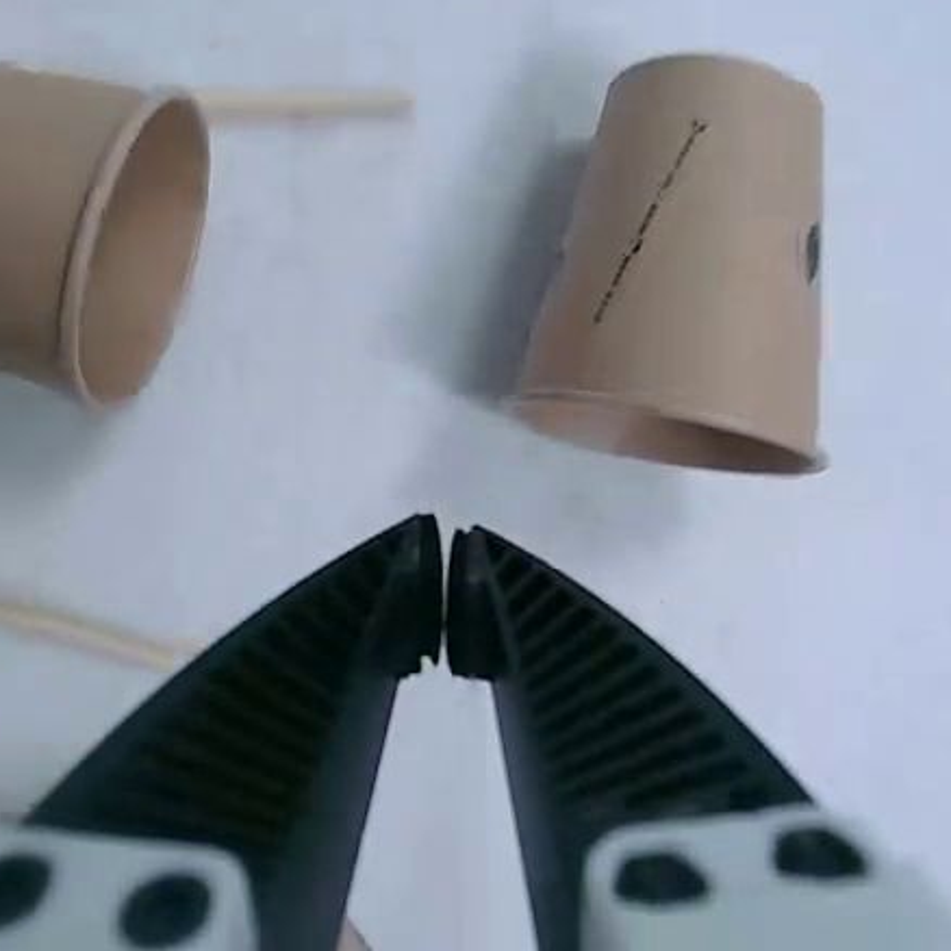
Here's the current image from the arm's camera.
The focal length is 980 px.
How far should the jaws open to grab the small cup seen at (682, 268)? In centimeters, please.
5.7

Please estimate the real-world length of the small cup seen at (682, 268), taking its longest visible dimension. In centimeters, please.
9.5

